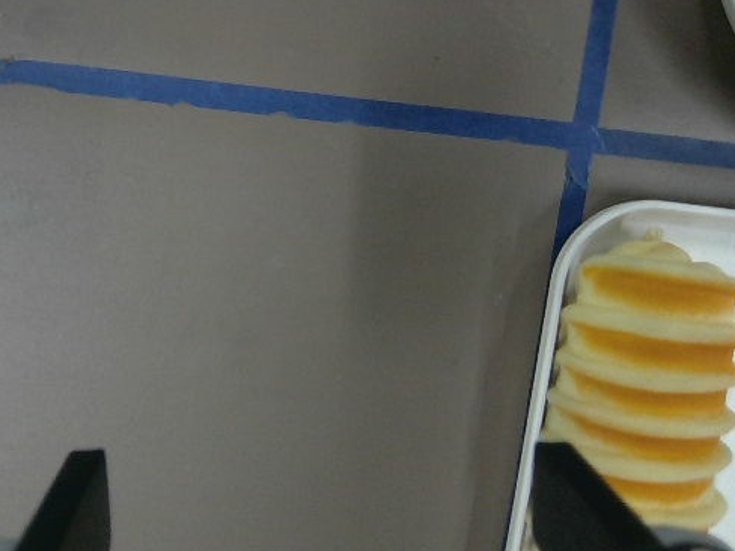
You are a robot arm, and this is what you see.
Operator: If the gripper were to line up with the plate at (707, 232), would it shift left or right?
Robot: right
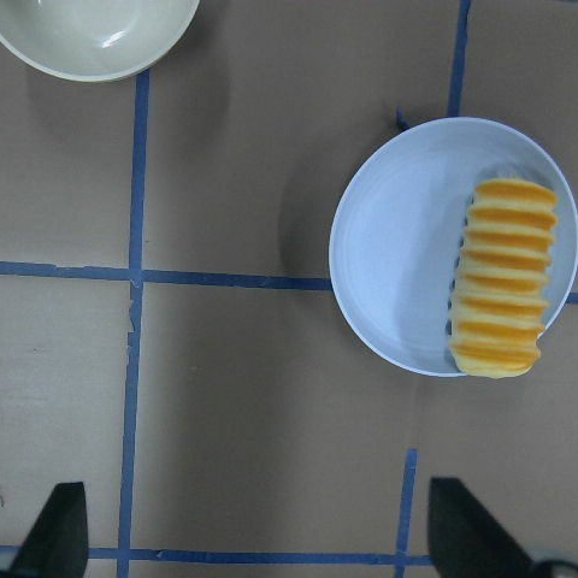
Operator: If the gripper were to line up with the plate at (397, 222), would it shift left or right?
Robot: right
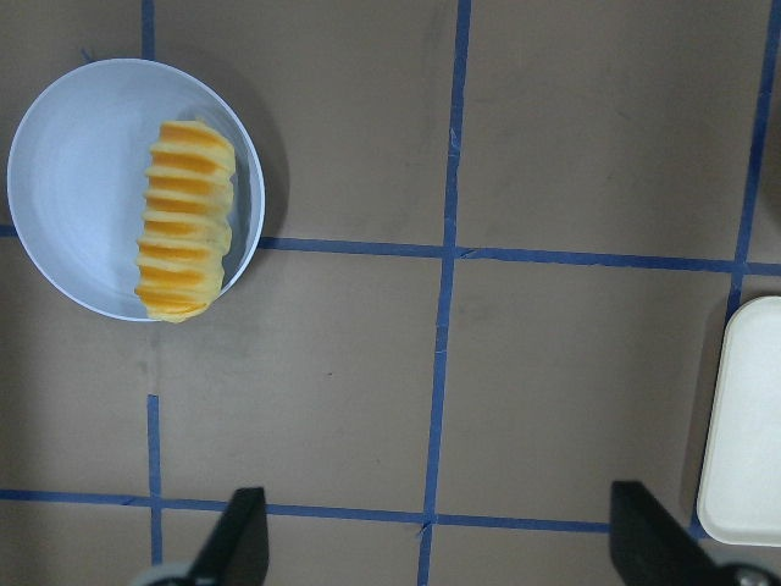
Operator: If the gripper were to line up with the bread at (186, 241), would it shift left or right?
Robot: left
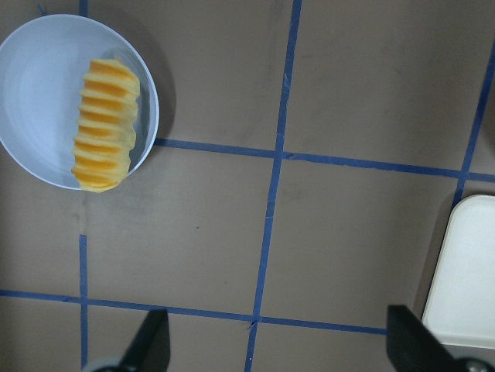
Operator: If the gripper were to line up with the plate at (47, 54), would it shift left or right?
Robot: left
